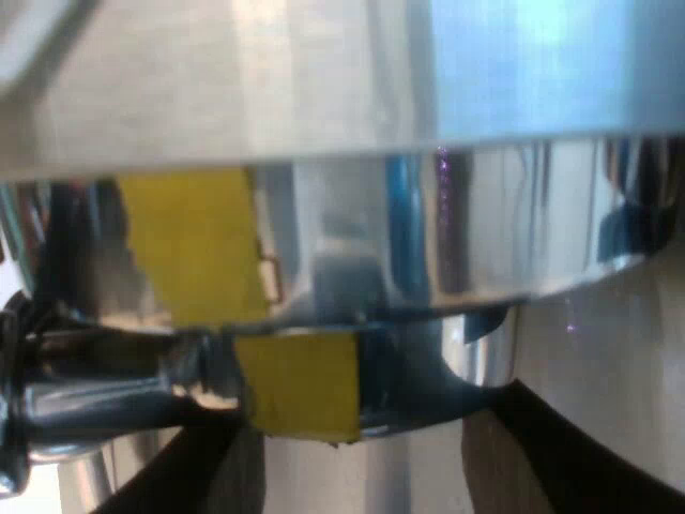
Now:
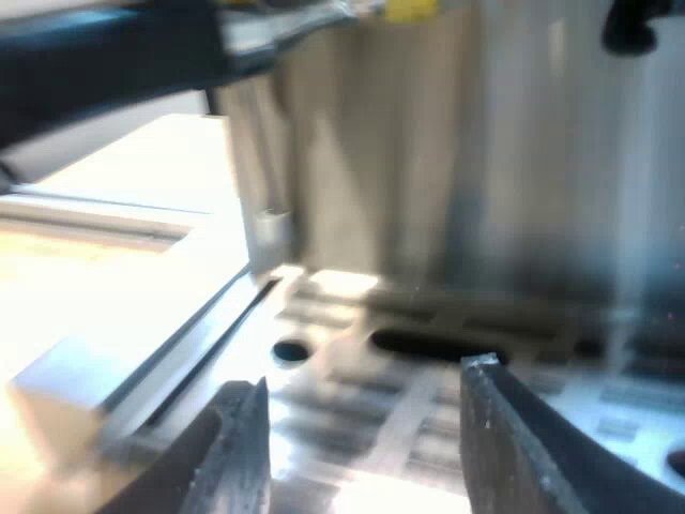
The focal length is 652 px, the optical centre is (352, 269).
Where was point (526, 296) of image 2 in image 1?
out of view
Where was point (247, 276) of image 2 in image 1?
out of view
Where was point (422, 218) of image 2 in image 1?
out of view
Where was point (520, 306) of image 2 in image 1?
out of view
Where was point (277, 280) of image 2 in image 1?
out of view
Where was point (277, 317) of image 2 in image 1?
out of view
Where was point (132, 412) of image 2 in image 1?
out of view
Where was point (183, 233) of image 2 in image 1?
out of view
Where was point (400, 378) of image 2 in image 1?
out of view
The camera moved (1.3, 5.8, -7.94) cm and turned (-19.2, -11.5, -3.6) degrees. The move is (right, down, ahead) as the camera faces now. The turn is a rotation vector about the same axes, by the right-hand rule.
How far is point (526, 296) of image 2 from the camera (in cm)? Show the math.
In image 1: out of view, so can't triangulate
Depth ≈ 27.6 cm
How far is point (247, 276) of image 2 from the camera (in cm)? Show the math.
In image 1: out of view, so can't triangulate
Depth ≈ 32.6 cm
